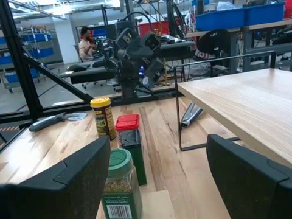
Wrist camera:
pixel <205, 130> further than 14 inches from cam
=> Yep
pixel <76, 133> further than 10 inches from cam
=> Yep
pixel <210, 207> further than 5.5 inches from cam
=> Yep
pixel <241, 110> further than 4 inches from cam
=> Yep
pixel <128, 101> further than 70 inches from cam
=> Nope
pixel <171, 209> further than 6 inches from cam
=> Yep
